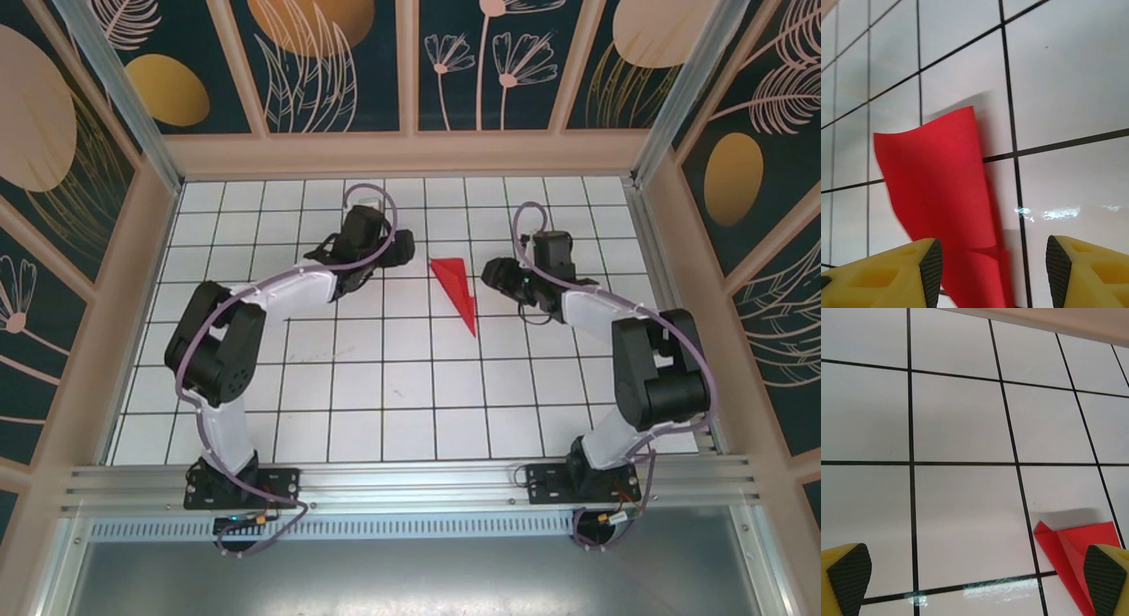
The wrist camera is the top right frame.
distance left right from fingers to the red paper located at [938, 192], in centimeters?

left by 4

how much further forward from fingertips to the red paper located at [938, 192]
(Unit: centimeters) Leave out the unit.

10

